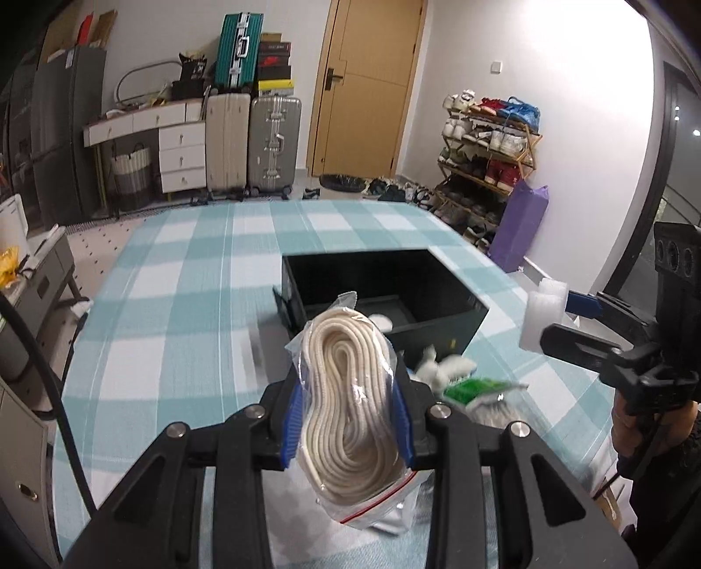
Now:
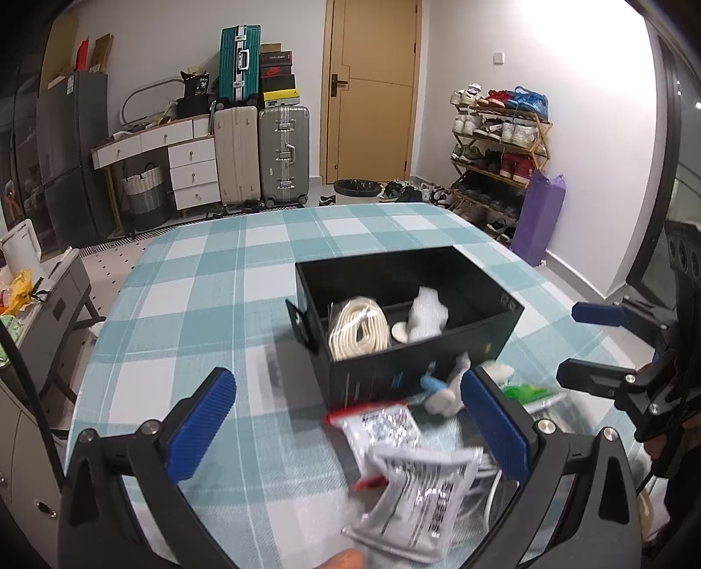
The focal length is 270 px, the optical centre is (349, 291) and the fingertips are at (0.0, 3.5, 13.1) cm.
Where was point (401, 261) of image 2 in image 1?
[380, 259]
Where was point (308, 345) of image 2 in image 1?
[291, 329]
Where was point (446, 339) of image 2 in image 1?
[414, 332]
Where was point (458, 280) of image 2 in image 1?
[430, 280]
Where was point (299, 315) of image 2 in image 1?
[283, 302]
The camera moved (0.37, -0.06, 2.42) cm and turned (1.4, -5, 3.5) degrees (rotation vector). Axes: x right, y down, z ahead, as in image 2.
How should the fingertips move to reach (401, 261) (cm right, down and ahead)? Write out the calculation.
Match in image 1: (380, 259)
Lens distortion: small
With the camera's turn undone = (380, 259) rotated by (-1.4, 5, -3.5) degrees = (402, 263)
Parallax in y = 263 − 261 = 2 px, too small to triangulate
Depth ≈ 26.9 cm
Right of the camera = (x − centre x) × depth ÷ focal length = (401 − 349) × 26.9 ÷ 270 = 5.2 cm
Down from the camera = (y − centre y) × depth ÷ focal length = (261 − 291) × 26.9 ÷ 270 = -3.0 cm
From the fingertips = (right, down, depth) − fingertips = (5.2, -3.0, 26.9) − (0.0, 3.5, 13.1) = (5.2, -6.5, 13.8) cm
Would the fingertips close on that exact spot? no
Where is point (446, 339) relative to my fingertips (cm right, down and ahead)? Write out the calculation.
Match in image 1: (414, 332)
Lens distortion: small
With the camera's turn undone = (414, 332) rotated by (-1.4, 5, -3.5) degrees = (443, 335)
Parallax in y = 335 − 339 = -4 px, too small to triangulate
Depth ≈ 17.4 cm
Right of the camera ≈ 6.7 cm
Down from the camera ≈ 3.3 cm
From the fingertips = (right, down, depth) − fingertips = (6.7, 3.3, 17.4) − (0.0, 3.5, 13.1) = (6.7, -0.2, 4.3) cm
Would the fingertips close on that exact spot? no
